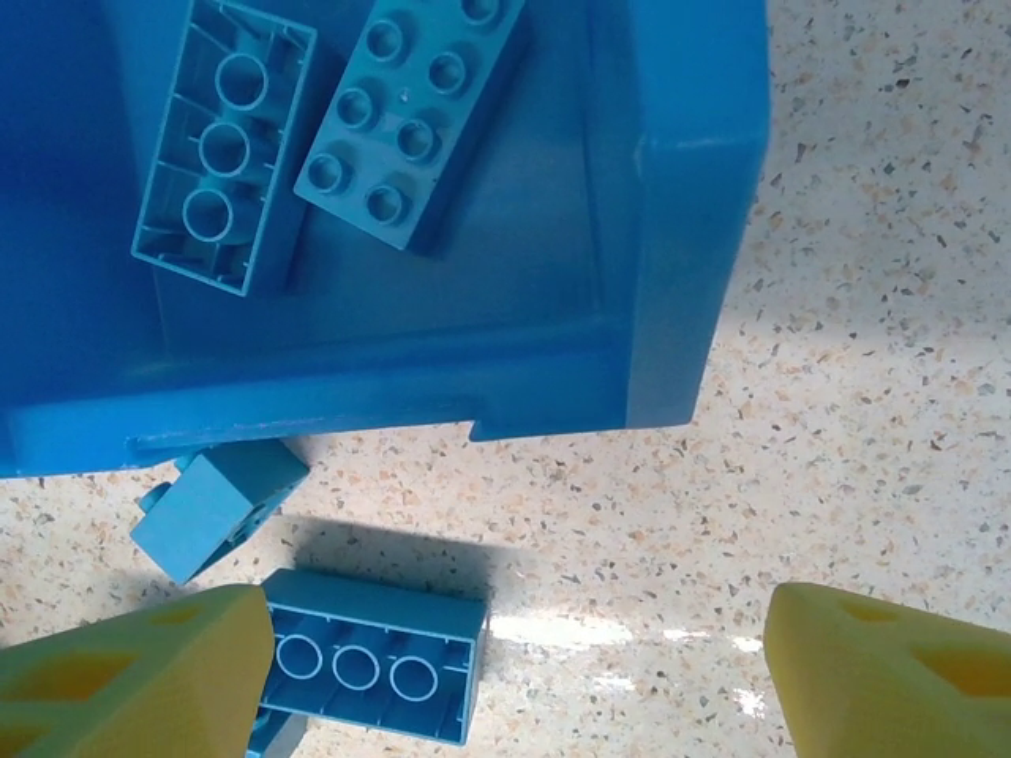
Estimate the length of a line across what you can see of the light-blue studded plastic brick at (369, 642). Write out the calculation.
Physical size ≈ 3.6 cm
Edges: (355, 723), (379, 585)
Size in the image = √((379 - 355)² + (723 - 585)²) = 140 px
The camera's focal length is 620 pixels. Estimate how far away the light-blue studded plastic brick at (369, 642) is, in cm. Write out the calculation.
Distance = focal length · physical size / size in the image = 620 · 3.6 / 140 = 15.9 cm
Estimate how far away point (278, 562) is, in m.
0.19
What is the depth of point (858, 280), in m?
0.16
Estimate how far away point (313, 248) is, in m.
0.17
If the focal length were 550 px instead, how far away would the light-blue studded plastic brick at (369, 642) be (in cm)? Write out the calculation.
Distance = focal length · physical size / size in the image = 550 · 3.6 / 140 = 14.1 cm
